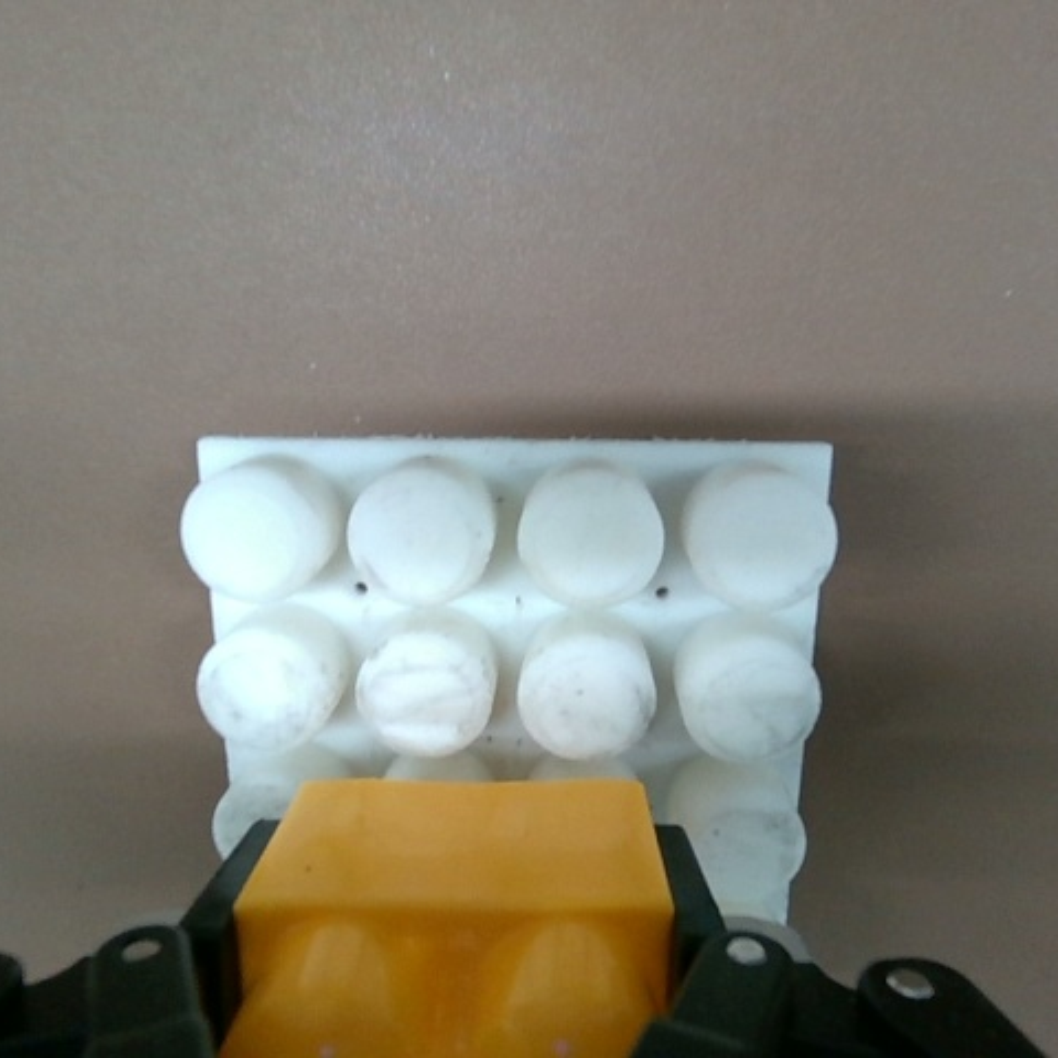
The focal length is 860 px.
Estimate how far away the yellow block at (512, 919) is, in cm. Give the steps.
Physical size ≈ 6.2 cm
Endpoints: (234, 919), (675, 919)
Apparent size = 675 - 234 = 441 px
Depth = focal length × physical size / apparent size = 860 × 6.2 / 441 = 12.1 cm
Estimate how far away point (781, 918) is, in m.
0.186
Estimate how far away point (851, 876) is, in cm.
20.0
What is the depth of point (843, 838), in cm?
19.8
